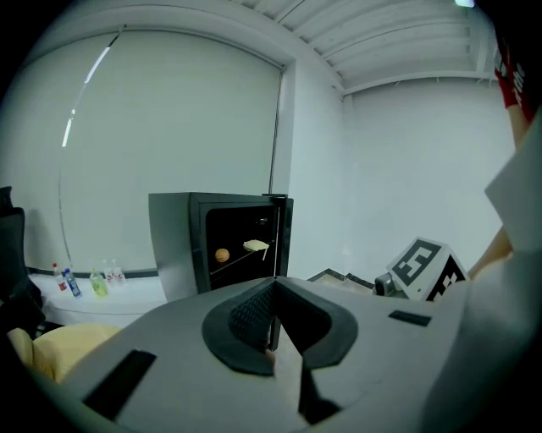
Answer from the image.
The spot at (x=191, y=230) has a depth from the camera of 0.22 m.
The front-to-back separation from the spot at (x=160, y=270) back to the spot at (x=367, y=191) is 1.05 m.
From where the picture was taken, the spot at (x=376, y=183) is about 1.33 m away.
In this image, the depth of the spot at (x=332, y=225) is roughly 1.56 m.
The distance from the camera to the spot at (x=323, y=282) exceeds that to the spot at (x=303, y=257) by 0.26 m.
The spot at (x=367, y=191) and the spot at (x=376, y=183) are 0.15 m apart.
